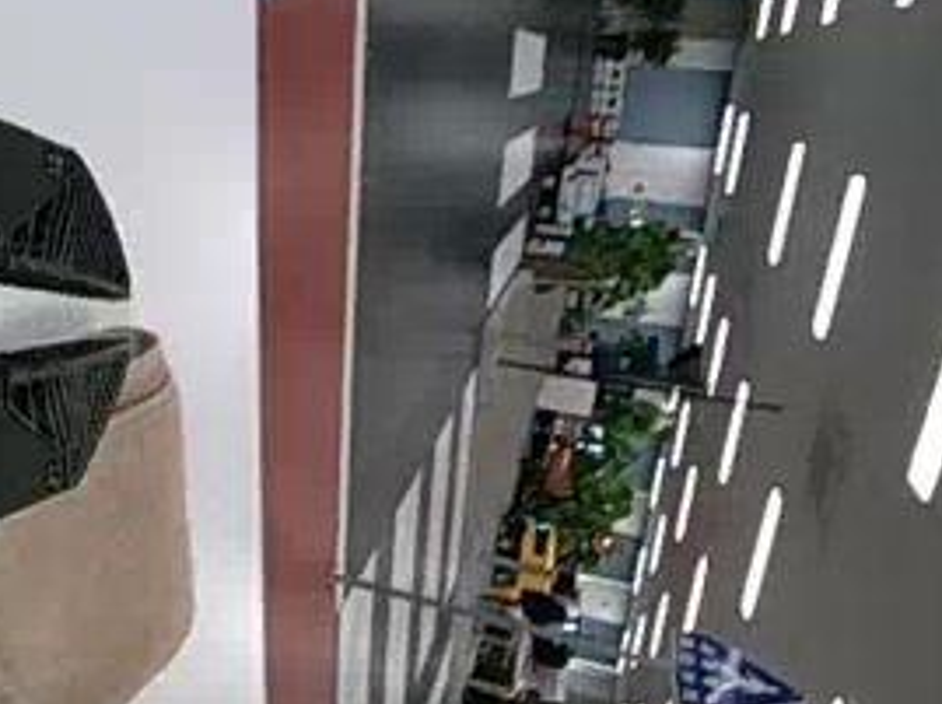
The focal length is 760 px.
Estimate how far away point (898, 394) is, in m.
4.294
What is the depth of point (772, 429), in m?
7.063
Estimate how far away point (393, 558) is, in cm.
479.9
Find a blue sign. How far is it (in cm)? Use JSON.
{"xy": [730, 691], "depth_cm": 298.4}
